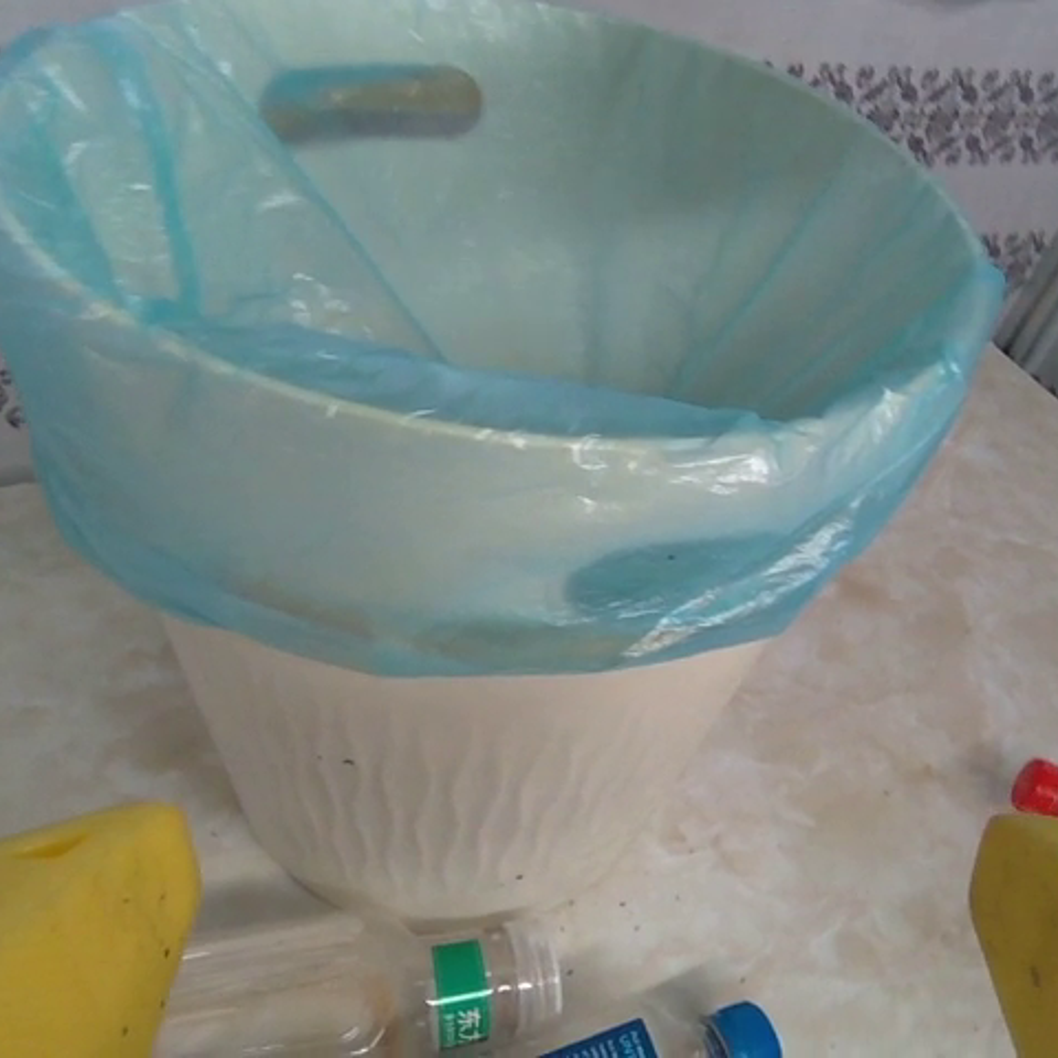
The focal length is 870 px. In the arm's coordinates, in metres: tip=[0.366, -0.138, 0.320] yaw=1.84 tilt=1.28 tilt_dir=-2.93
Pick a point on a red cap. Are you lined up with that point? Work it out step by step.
Red cap: pixel (1045, 783)
Going straight down, the gripper lands: below the image
Gap right in the image ≈ 0.285 m
Gap up in the image ≈ 0.187 m
Image right, in the arm's axes = (cos(yaw), sin(yaw)) = (cos(1.84), sin(1.84)) = (-0.266, 0.964)
Image up, in the arm's axes = (-sin(yaw), cos(yaw)) = (-0.964, -0.266)
Move = gap right × image right + gap up × image up = 0.285 × (-0.266, 0.964) + 0.187 × (-0.964, -0.266) = (-0.256, 0.225) m
New position = tip + move = (0.366, -0.138) + (-0.256, 0.225) = (0.110, 0.087) m
Length of the move = √((-0.256)² + 0.225²) = 0.341 m
Lined up (within 0.02 m)? 0.341 ≥ 0.02, so no
